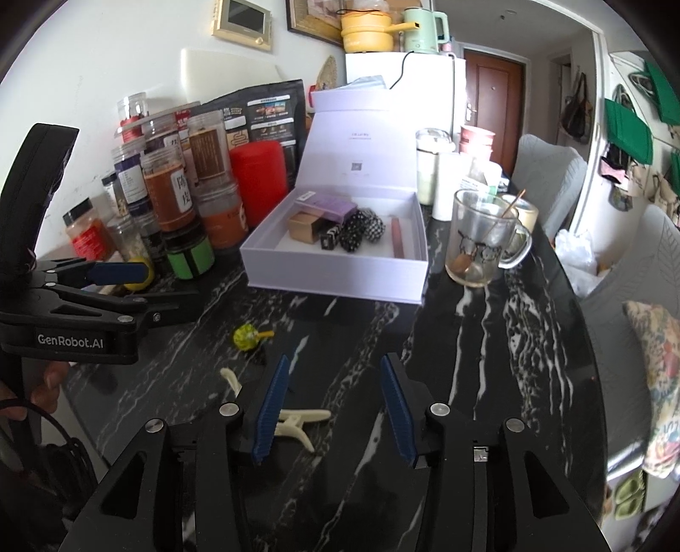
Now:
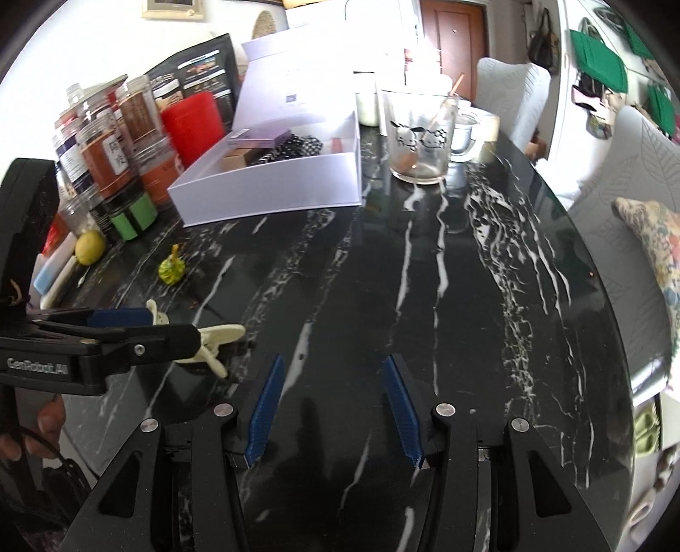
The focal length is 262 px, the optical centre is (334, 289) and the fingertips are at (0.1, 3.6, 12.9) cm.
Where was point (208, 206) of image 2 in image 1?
[278, 275]
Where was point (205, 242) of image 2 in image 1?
[274, 311]
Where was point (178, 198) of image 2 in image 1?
[247, 259]
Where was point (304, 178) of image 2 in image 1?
[379, 275]
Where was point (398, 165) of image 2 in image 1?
[453, 265]
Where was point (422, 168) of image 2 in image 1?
[472, 270]
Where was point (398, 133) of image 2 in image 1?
[462, 243]
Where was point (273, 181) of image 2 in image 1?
[349, 271]
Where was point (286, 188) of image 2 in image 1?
[359, 279]
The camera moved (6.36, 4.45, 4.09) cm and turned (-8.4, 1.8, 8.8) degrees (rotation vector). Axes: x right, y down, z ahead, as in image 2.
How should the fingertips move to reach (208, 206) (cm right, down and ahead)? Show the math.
Same point in image 1: (278, 275)
Lens distortion: too large to triangulate
Depth ~ 26.8 cm
Right of the camera ~ -14.6 cm
Down from the camera ~ -9.7 cm
From the fingertips = (right, down, depth) - fingertips = (-14.6, -9.7, 26.8) - (0.1, 3.6, 12.9) = (-14.7, -13.3, 13.9) cm
Between the fingers? no
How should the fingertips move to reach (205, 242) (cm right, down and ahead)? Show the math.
Same point in image 1: (274, 311)
Lens distortion: too large to triangulate
Depth ~ 26.0 cm
Right of the camera ~ -14.2 cm
Down from the camera ~ -5.2 cm
From the fingertips = (right, down, depth) - fingertips = (-14.2, -5.2, 26.0) - (0.1, 3.6, 12.9) = (-14.3, -8.8, 13.1) cm
Between the fingers? no
